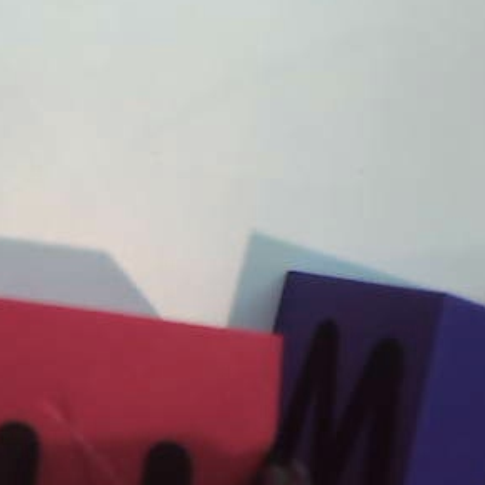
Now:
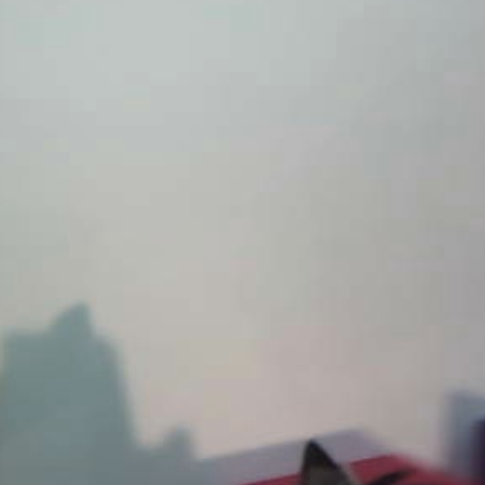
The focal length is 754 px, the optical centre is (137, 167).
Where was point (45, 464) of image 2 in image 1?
out of view
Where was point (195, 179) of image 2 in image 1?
out of view
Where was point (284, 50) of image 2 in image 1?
out of view
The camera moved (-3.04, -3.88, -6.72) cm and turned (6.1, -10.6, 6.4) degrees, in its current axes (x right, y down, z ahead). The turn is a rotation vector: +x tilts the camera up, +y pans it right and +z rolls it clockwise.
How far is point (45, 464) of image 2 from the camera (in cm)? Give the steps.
Same point in image 1: out of view, so can't triangulate
Depth ≈ 20.5 cm
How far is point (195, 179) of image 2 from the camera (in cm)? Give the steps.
Same point in image 1: out of view, so can't triangulate
Depth ≈ 22.4 cm
